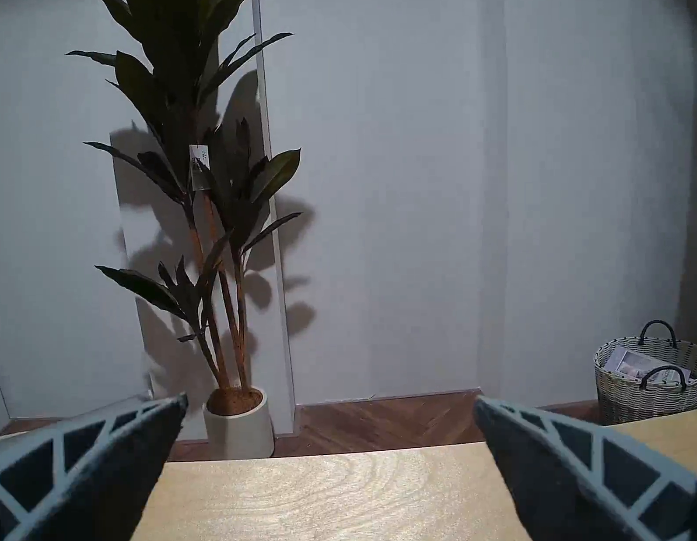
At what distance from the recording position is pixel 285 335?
156.1 cm

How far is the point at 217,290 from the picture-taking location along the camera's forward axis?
1365mm

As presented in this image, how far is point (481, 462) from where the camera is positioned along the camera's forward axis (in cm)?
27.6

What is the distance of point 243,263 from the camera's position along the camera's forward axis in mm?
1407

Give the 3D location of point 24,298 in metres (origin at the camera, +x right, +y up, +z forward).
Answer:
(-1.289, -0.105, 1.542)

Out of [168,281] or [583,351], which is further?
[583,351]

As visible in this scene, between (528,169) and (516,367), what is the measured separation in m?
0.729

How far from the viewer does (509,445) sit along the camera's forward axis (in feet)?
0.307

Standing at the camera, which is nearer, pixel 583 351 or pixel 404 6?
pixel 404 6

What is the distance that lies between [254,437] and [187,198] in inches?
30.72

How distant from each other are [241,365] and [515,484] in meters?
1.378

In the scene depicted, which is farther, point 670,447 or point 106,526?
point 670,447

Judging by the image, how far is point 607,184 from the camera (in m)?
1.457

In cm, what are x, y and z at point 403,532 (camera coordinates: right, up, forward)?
(3.2, -14.6, 22.5)

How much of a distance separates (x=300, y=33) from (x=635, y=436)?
1553 mm

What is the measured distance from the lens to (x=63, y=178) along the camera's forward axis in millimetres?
1461

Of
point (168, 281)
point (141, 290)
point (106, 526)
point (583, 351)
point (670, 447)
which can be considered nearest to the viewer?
point (106, 526)

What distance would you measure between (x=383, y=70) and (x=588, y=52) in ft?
2.309

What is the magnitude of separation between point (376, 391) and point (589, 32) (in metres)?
1.552

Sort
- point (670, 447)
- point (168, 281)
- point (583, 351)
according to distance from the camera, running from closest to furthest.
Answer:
point (670, 447)
point (168, 281)
point (583, 351)

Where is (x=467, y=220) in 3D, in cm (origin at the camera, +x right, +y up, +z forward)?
(46.0, 19.5, 164.2)

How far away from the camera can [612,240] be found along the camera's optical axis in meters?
1.505

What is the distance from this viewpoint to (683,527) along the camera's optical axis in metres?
0.058
